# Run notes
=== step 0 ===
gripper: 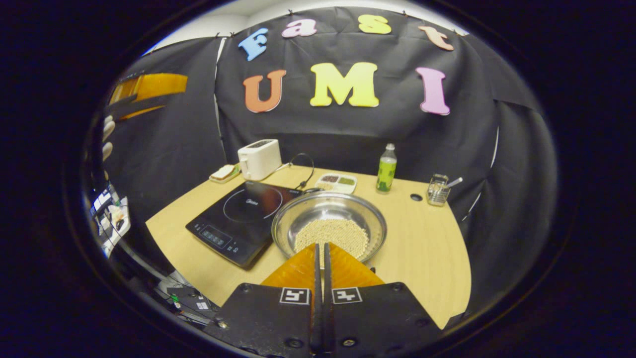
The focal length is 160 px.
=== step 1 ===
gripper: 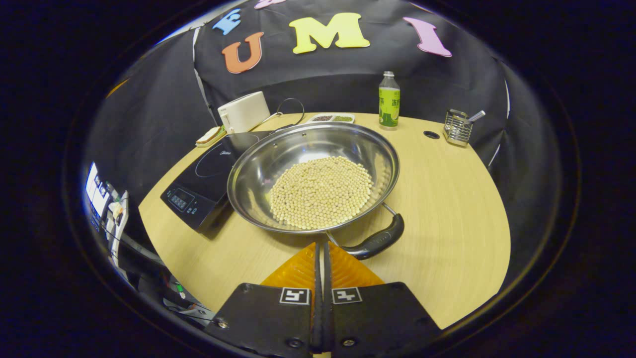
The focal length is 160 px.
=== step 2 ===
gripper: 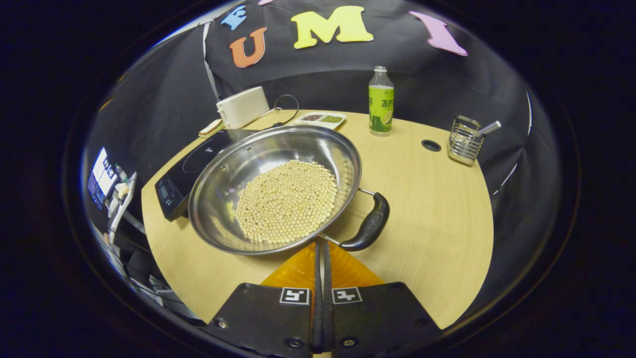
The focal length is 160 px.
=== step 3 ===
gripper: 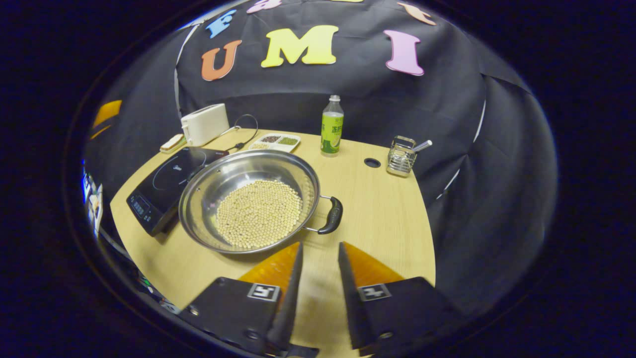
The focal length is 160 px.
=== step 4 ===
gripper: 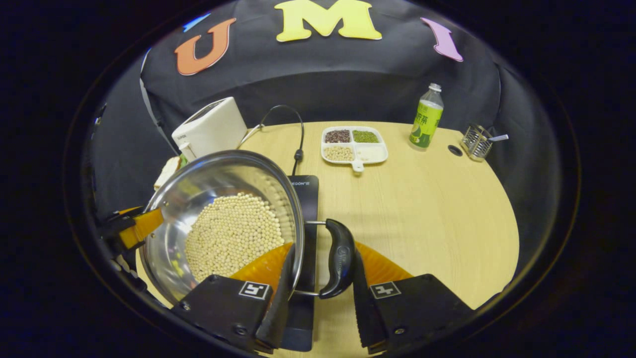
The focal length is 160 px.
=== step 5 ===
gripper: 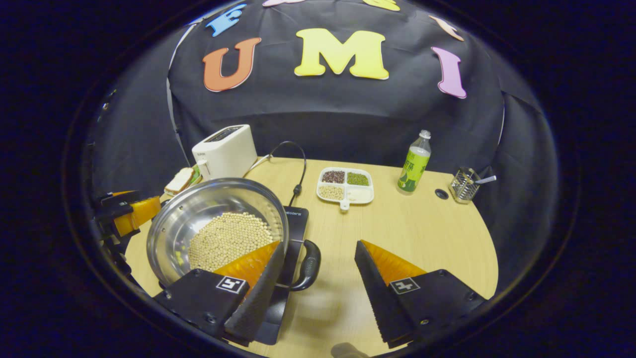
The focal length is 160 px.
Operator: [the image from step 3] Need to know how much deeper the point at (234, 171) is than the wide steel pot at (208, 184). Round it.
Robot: My estimate is 4 cm.
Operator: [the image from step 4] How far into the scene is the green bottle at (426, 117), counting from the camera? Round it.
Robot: Estimated at 29 cm.
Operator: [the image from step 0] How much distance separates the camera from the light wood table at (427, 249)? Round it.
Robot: Maybe 34 cm.
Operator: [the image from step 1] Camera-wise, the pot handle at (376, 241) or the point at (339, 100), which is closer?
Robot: The pot handle at (376, 241) is the nearer one.
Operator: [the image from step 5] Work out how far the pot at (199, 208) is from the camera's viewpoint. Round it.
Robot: That's 25 cm.
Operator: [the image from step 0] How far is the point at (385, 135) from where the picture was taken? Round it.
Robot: About 73 cm from the camera.
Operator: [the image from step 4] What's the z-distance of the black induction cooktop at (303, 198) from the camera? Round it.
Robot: Its depth is about 25 cm.
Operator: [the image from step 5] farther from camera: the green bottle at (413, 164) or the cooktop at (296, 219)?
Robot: The green bottle is deeper.
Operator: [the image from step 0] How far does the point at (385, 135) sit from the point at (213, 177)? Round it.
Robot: About 91 cm.
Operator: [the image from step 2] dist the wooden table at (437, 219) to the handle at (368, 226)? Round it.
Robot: Around 14 cm.
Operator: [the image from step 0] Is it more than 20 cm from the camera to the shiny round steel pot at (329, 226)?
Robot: Yep.
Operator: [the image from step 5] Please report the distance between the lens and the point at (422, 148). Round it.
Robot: Somewhere near 35 cm.
